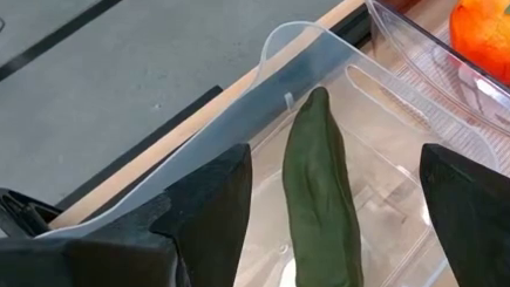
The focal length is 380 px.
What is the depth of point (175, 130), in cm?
26.4
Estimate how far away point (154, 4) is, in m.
1.55
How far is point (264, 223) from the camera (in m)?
0.24
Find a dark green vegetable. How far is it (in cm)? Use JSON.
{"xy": [321, 199], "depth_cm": 21.1}
